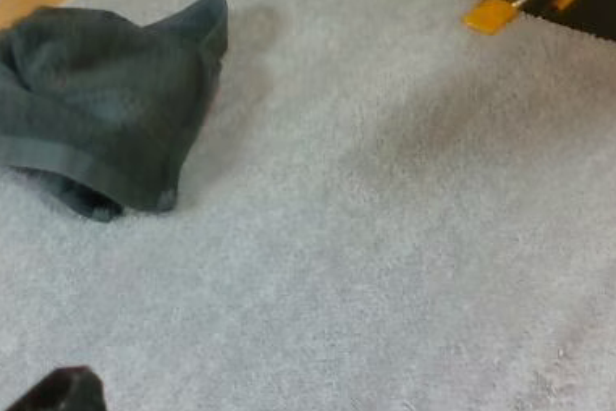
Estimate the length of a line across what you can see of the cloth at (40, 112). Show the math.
Actual size ≈ 10.7 cm
Edge pixels: (28, 17), (51, 191)
Size in the image = √((51 - 28)² + (191 - 17)²) = 176 px
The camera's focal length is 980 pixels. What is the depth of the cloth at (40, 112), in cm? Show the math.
Distance = focal length × actual size / size in the image = 980 × 10.7 / 176 = 59.6 cm
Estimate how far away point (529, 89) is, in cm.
60.8
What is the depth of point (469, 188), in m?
0.55
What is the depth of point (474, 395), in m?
0.46
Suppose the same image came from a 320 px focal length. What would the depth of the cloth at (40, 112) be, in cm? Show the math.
Distance = focal length × actual size / size in the image = 320 × 10.7 / 176 = 19.5 cm
